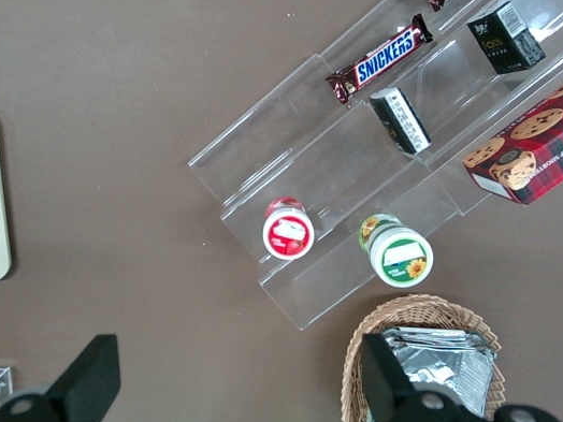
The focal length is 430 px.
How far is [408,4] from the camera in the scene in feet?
1.80

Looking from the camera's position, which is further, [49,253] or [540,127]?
[49,253]

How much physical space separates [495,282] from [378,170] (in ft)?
0.82

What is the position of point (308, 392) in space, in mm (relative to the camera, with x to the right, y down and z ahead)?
(42, 281, 679)

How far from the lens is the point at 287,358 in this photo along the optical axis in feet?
2.19

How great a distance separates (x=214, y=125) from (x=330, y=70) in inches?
6.81

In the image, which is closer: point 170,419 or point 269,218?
point 269,218

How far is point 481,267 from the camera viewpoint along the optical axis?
64.5 cm

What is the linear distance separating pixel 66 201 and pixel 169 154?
16.4 cm

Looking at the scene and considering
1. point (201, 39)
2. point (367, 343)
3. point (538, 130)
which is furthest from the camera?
point (201, 39)

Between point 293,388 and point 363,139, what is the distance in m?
0.40

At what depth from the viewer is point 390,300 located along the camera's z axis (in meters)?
0.65

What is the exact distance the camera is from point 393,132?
1.523 feet

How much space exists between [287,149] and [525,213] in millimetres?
357

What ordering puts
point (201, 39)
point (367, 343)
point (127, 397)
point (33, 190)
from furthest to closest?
point (127, 397) > point (33, 190) > point (201, 39) > point (367, 343)

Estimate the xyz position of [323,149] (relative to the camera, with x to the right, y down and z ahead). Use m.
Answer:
(0.058, -0.085, 0.588)

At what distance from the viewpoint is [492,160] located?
0.39 m

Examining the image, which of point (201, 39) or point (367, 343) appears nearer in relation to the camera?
point (367, 343)

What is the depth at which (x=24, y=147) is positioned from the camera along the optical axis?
57.9 cm

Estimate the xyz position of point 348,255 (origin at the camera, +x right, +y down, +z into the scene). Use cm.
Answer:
(8.8, 5.7, 56.3)

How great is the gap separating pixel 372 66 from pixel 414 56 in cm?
9.4

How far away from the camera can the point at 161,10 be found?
0.54 metres

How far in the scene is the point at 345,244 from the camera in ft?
1.86
